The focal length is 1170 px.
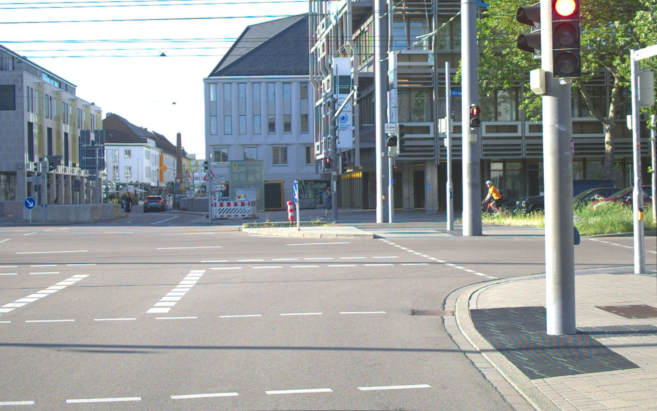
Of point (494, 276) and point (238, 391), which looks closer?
point (238, 391)

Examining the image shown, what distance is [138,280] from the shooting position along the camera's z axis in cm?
1823

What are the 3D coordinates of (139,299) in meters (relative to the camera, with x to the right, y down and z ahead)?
(-2.44, 1.27, 15.29)

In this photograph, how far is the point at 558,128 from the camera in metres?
67.4

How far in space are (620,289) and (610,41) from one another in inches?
1938

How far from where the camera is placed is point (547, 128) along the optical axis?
67.4m

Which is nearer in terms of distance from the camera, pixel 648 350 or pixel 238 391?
pixel 238 391

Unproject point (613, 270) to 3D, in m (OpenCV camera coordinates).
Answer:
(4.89, 1.16, 19.99)

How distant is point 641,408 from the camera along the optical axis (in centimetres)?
783

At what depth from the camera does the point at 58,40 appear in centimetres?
3376

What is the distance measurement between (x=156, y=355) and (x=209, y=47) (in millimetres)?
27305

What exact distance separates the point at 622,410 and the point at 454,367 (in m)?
2.05

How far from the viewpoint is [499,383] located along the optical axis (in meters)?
9.00

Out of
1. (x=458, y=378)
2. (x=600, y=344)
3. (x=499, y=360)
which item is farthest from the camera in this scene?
(x=600, y=344)

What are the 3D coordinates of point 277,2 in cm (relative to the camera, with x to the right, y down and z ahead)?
(-144, -577, 3433)

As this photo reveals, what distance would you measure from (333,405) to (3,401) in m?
2.30

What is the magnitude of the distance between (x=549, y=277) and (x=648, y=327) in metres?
6.68

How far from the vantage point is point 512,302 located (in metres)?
14.6

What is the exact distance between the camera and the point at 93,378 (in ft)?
29.9

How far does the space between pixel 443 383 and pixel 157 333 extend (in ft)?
12.5

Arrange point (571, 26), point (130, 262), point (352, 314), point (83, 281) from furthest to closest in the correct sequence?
point (571, 26) > point (130, 262) > point (83, 281) > point (352, 314)

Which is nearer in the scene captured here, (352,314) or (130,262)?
(352,314)

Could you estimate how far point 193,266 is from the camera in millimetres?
21272
